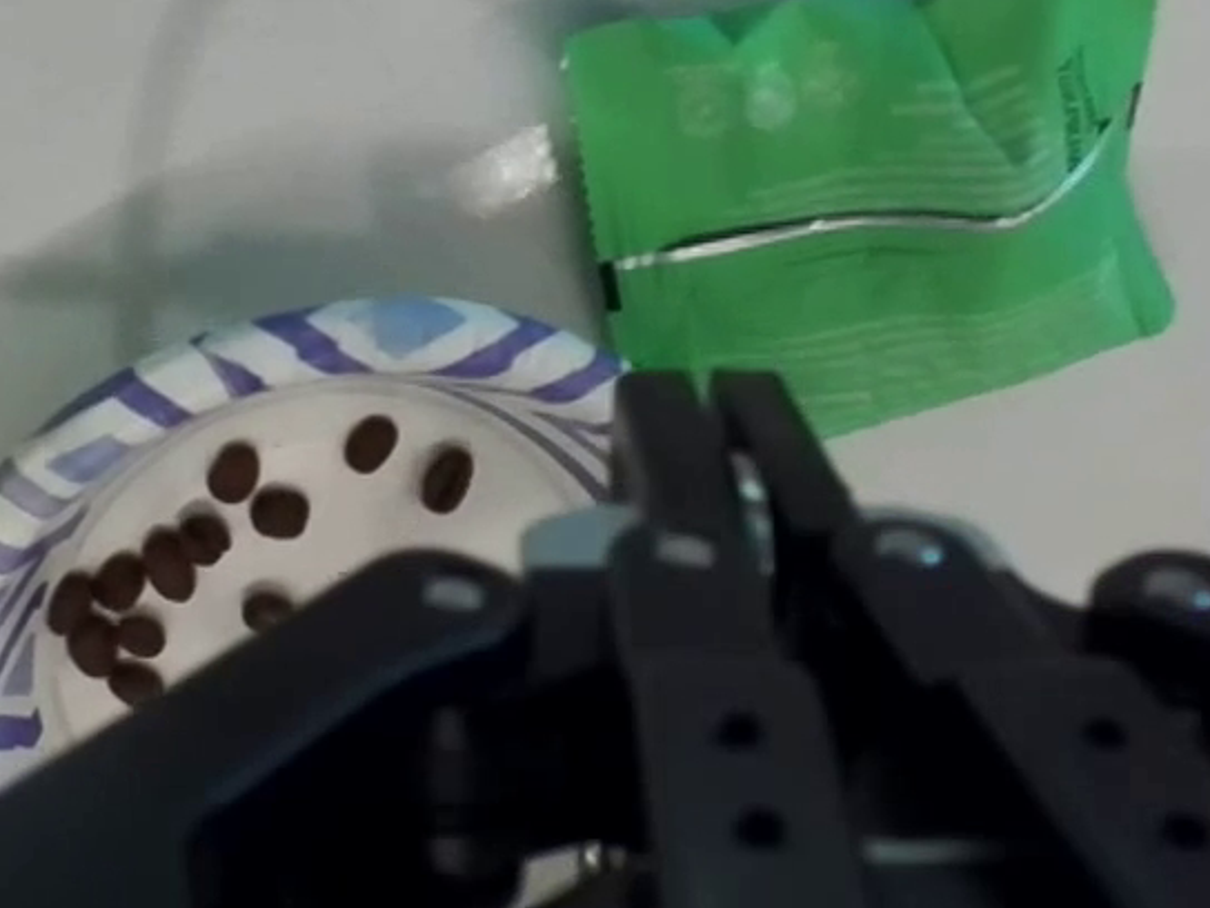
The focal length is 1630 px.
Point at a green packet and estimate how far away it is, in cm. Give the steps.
Location: (853, 141)
Edge pixels: (602, 263), (1133, 114)
Apparent span = √((1133 - 602)² + (263 - 114)²) = 552 px
Real span ≈ 8.9 cm
Distance = focal length × real span / apparent span = 1630 × 8.9 / 552 = 26.3 cm
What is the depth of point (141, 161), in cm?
25.9
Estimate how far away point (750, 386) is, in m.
0.165
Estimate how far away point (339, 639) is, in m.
0.116
